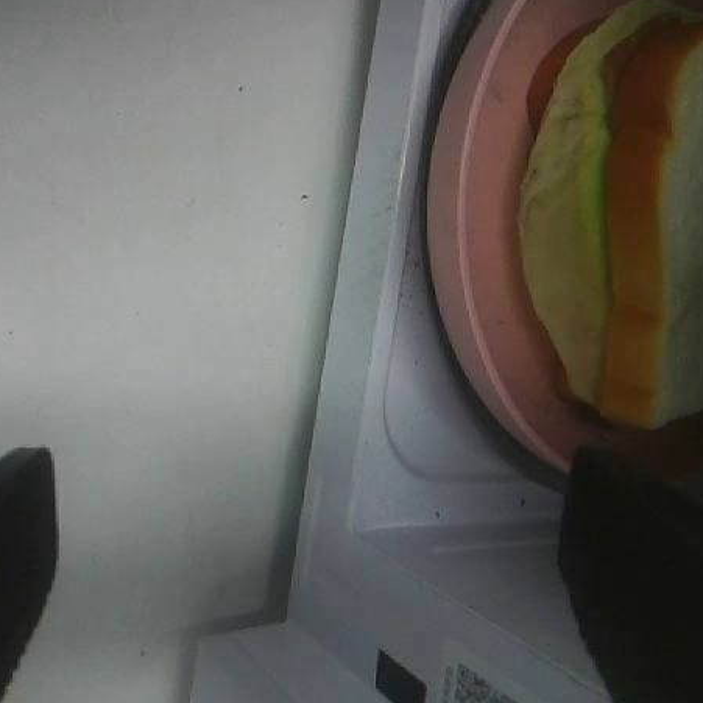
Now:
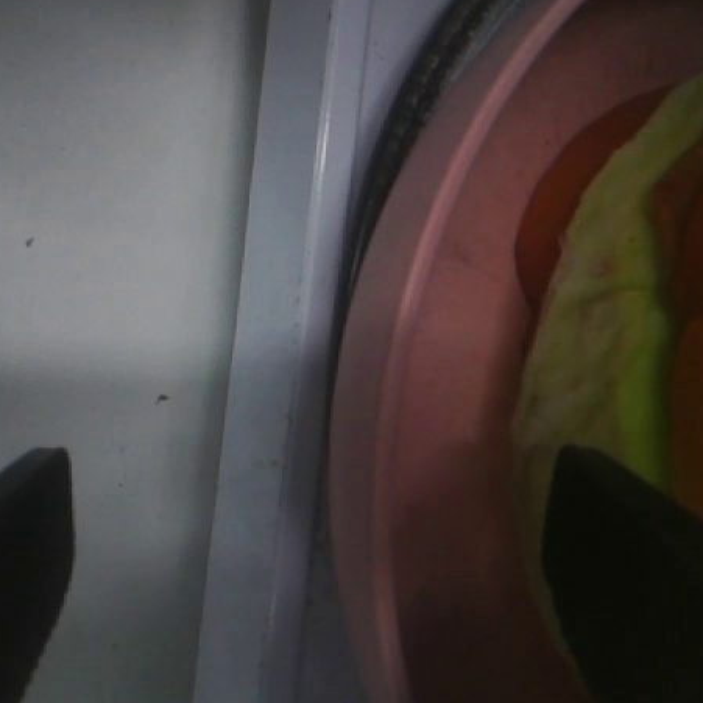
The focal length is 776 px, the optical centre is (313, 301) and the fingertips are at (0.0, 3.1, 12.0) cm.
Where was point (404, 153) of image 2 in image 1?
[469, 35]
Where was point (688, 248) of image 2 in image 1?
[622, 90]
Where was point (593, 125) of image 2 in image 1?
[575, 30]
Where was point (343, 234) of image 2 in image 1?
[432, 79]
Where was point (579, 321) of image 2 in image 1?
[561, 130]
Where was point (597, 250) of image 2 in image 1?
[573, 91]
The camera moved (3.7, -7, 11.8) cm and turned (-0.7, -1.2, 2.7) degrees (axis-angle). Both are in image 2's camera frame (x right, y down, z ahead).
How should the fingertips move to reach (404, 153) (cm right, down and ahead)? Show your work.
In image 1: (469, 35)
Lens distortion: small
Corrected for the turn = (469, 35) rotated by (0.7, 1.2, -2.7) degrees = (474, 16)
Parallax in y = 16 - 153 = -137 px
Pixels from centre = 16 - 301 = -285 px
Depth = (focal length * move down - pixels from centre * move ahead) / parallax = (776 * (-7) - (-285) * 11.8) / (-137) = (-5432 - (-3363)) / (-137) = -2069 / (-137) = 15.1 cm
Right of the camera = (x - centre x) * depth / focal length = (404 - 313) * 15.1 / 776 = 1.8 cm
Down from the camera = (y - centre y) * depth / focal length = (153 - 301) * 15.1 / 776 = -2.9 cm
Offset = (right, down, depth) - fingertips = (1.8, -2.9, 15.1) - (0.0, 3.1, 12.0) = (1.8, -6.0, 3.1) cm
If I closed now, would that point be between the fingertips? no
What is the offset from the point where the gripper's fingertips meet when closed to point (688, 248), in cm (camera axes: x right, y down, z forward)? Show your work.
In image 1: (622, 90)
Lens distortion: small
Corrected for the turn = (622, 90) rotated by (0.7, 1.2, -2.7) degrees = (631, 63)
Parallax in y = 63 - 248 = -185 px
Pixels from centre = 63 - 301 = -238 px
Depth = (focal length * move down - pixels from centre * move ahead) / parallax = (776 * (-7) - (-238) * 11.8) / (-185) = (-5432 - (-2808.4)) / (-185) = -2623.6 / (-185) = 14.2 cm
Right of the camera = (x - centre x) * depth / focal length = (688 - 313) * 14.2 / 776 = 6.9 cm
Down from the camera = (y - centre y) * depth / focal length = (248 - 301) * 14.2 / 776 = -1.0 cm
Offset = (right, down, depth) - fingertips = (6.9, -1.0, 14.2) - (0.0, 3.1, 12.0) = (6.9, -4.1, 2.2) cm
If I closed now, would that point be between the fingertips? no
